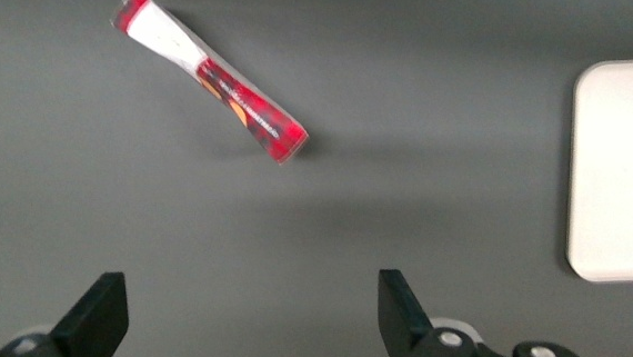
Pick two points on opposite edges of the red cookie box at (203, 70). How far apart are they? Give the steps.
Actual size ≈ 21.9 cm
Edge pixels: (121, 2), (298, 149)
Size in the image = √((298 - 121)² + (149 - 2)²) = 230 px
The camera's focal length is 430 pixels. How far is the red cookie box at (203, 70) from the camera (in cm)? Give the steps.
Depth = focal length × actual size / size in the image = 430 × 21.9 / 230 = 40.9 cm
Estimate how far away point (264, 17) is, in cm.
49.7
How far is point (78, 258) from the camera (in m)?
0.537
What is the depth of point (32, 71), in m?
0.506
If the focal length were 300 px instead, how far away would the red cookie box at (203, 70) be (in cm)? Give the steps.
Depth = focal length × actual size / size in the image = 300 × 21.9 / 230 = 28.6 cm
